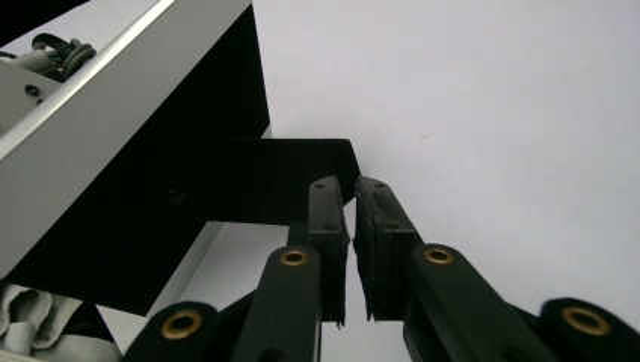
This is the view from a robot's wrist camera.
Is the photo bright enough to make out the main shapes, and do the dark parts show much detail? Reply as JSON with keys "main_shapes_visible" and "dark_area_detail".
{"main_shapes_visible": true, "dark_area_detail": "low"}
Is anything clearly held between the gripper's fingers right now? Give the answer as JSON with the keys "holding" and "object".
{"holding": false, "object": null}
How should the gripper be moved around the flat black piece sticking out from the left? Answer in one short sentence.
Move slowly and keep the fingertips from bumping into its edge.
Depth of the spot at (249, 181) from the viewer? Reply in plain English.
The spot at (249, 181) sits about 171 millimeters away.
